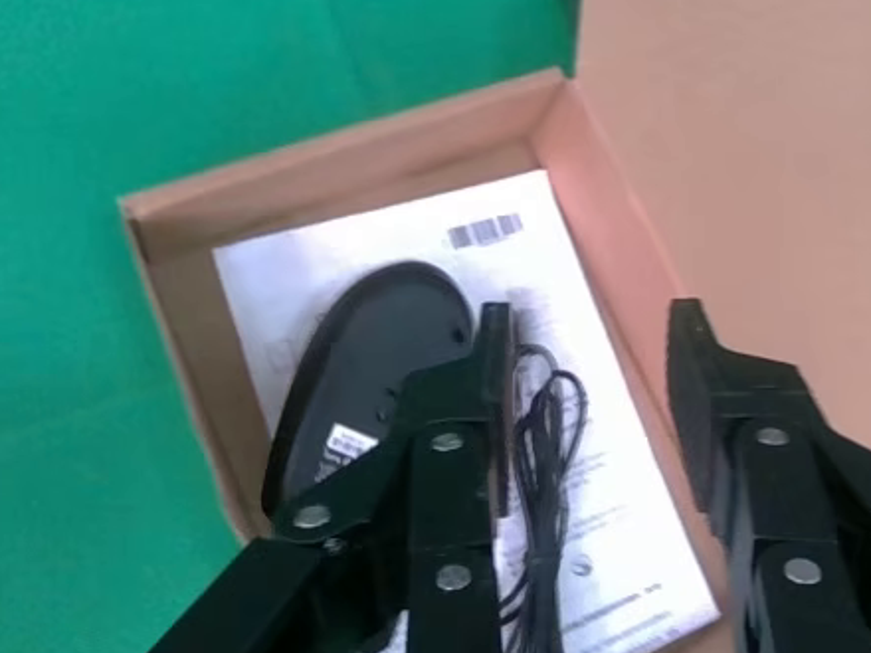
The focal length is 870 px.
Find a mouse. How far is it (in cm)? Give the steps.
Position in the image: (359, 363)
Edge pixels: (270, 457), (451, 280)
Size in the image = √((451 - 270)² + (457 - 280)²) = 253 px
True size ≈ 9.6 cm
Distance = focal length × true size / size in the image = 870 × 9.6 / 253 = 33.0 cm
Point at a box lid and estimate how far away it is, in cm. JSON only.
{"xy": [846, 194], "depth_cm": 34.8}
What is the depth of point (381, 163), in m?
0.34
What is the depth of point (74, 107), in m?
0.33
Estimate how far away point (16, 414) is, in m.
0.30
